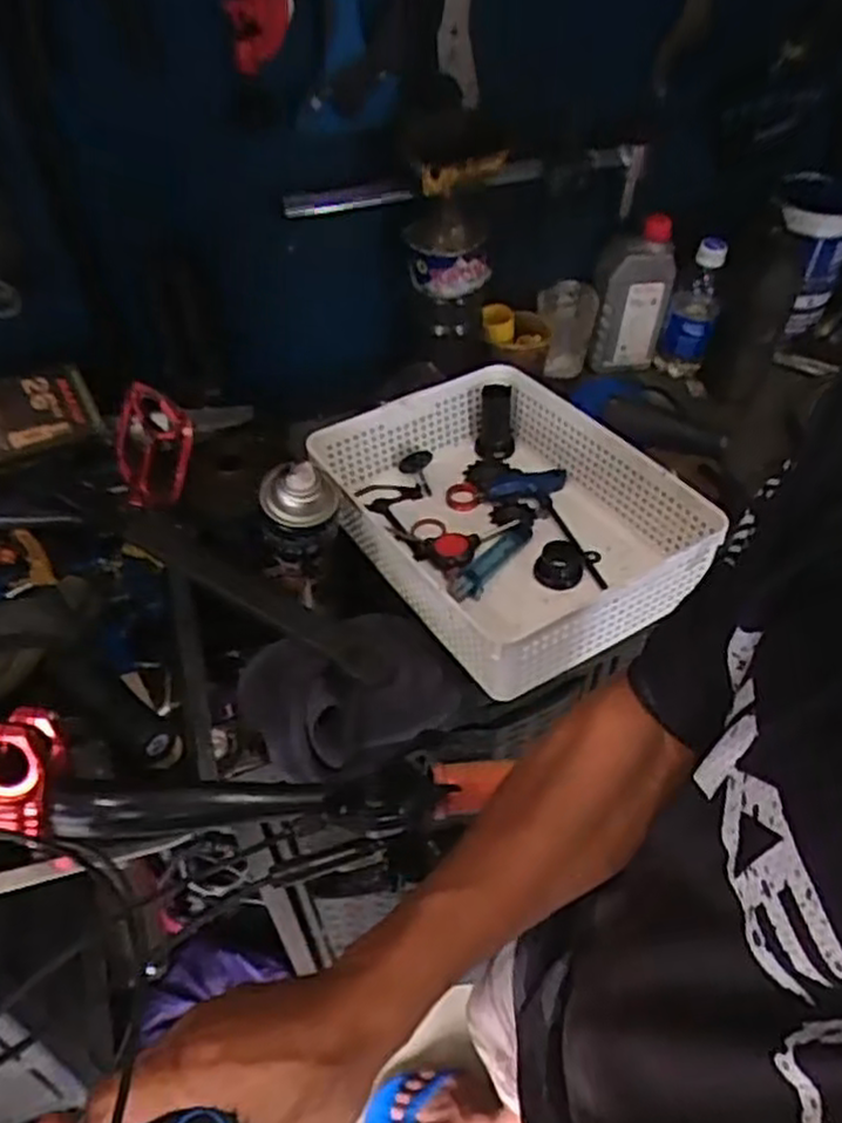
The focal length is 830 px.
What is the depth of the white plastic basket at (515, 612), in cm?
76.7
